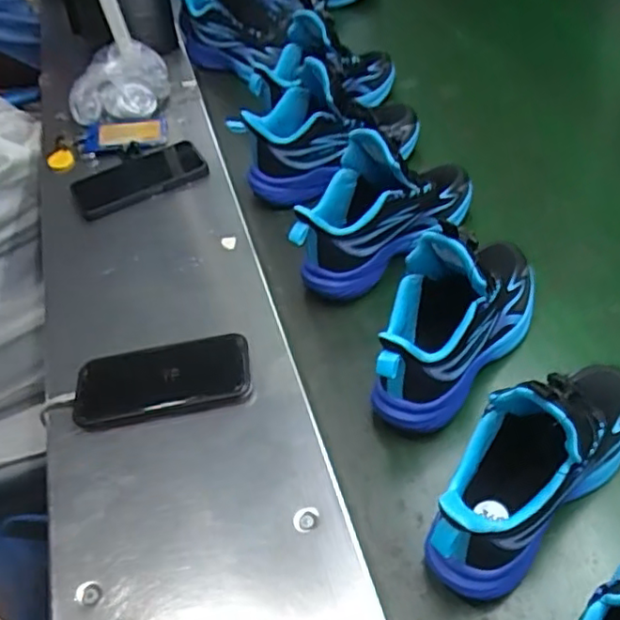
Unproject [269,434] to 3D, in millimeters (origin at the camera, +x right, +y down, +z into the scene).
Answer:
(-35, 114, 552)

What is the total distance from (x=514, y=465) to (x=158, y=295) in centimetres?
42.6

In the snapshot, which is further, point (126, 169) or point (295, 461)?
point (126, 169)

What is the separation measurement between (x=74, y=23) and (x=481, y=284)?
3.462ft

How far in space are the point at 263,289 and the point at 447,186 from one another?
0.238m

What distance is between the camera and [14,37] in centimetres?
143.0

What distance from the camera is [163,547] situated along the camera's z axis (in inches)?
19.15

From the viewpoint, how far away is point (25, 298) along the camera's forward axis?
1164mm

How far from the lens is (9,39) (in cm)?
143.3

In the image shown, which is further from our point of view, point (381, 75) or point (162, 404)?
point (381, 75)

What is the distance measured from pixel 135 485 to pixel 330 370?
0.210 metres

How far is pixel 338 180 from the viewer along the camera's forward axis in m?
0.677

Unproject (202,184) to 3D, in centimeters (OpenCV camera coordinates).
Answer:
(-13.5, -15.8, 84.3)

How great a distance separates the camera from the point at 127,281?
2.388 feet

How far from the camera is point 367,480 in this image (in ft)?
1.753

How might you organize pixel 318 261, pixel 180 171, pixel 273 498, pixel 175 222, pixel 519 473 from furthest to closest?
pixel 180 171
pixel 175 222
pixel 318 261
pixel 273 498
pixel 519 473

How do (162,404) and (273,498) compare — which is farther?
(162,404)

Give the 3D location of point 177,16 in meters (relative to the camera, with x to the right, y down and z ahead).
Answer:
(-0.225, -0.506, 1.174)

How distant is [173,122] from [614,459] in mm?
766

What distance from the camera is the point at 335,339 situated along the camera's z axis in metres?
0.646

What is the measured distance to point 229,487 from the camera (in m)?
0.516

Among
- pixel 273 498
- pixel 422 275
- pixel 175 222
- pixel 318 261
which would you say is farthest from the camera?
pixel 175 222

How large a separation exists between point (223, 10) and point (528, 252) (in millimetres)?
639
